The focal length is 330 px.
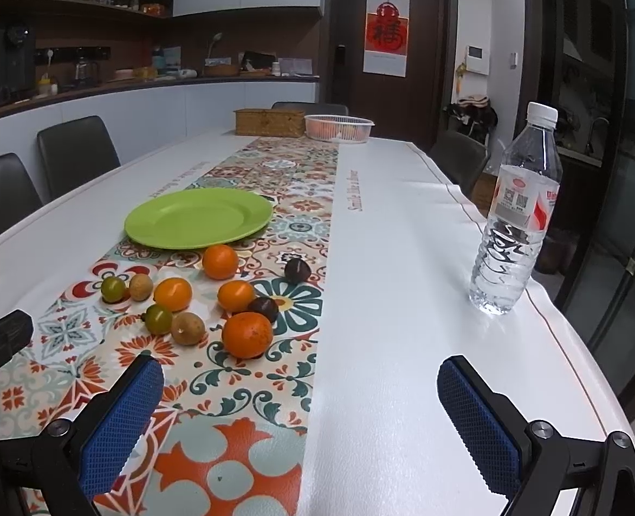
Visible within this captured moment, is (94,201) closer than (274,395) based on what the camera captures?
No

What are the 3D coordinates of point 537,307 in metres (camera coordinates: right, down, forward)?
(0.271, 0.060, 0.342)

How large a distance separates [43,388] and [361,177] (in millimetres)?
706

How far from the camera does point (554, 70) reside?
1.366m

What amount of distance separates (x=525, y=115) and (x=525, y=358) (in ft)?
6.228

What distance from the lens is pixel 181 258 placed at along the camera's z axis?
0.385 metres

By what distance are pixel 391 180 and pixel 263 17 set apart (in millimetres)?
2012

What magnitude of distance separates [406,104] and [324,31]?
84.8cm

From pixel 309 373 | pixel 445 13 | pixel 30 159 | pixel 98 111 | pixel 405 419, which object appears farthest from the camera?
pixel 445 13

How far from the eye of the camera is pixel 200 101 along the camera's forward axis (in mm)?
2005

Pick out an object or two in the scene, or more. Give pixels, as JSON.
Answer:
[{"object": "clear water bottle", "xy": [516, 215]}]

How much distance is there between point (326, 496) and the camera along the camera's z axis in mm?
164

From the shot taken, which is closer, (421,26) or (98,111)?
(98,111)

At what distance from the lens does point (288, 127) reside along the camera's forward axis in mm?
1163

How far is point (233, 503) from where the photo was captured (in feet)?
0.502

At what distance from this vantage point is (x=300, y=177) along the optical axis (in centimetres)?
71.6

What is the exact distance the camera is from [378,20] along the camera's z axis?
205.2 cm

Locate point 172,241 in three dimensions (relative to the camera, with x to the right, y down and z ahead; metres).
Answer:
(-0.181, -0.021, 0.391)
